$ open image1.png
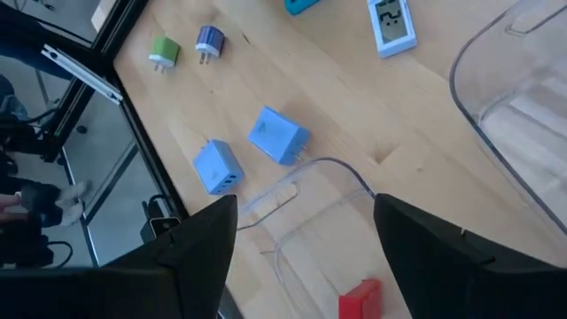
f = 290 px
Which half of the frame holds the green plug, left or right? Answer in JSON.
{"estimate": "left"}
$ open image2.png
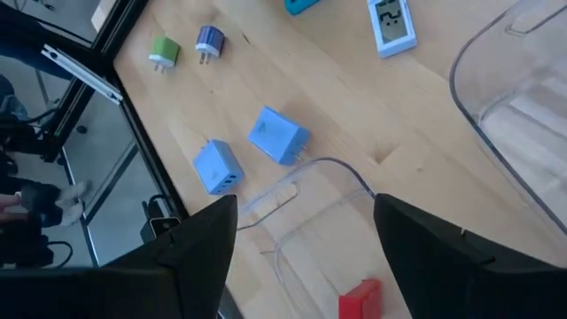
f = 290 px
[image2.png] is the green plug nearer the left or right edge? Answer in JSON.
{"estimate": "left"}
